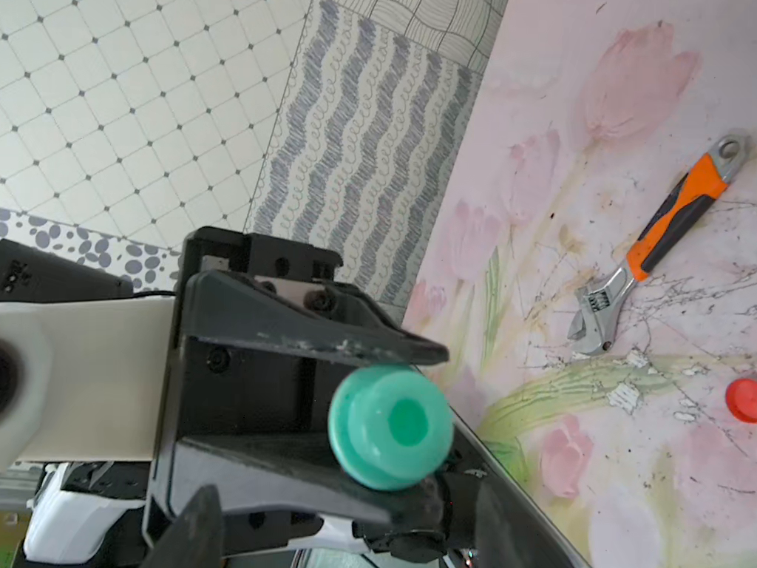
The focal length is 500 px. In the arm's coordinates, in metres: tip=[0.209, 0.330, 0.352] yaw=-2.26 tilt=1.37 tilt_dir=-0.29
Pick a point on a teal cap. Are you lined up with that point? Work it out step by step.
Teal cap: pixel (391, 414)
Going straight down, the gripper lands at: (380, 512)
Error right in the image ≈ 0.014 m
Error up in the image ≈ 0.013 m
Image right, in the arm's axes = (cos(yaw), sin(yaw)) = (cos(-2.26), sin(-2.26)) = (-0.636, -0.772)
Image up, in the arm's axes = (-sin(yaw), cos(yaw)) = (0.772, -0.636)
Move = error right × image right + error up × image up = 0.014 × (-0.636, -0.772) + 0.013 × (0.772, -0.636) = (0.001, -0.019) m
Goal = tip + move = (0.209, 0.330) + (0.001, -0.019) = (0.210, 0.311) m
Length of the move = √(0.001² + (-0.019)²) = 0.019 m
Lined up (within 0.02 m)? 0.019 < 0.02, so yes
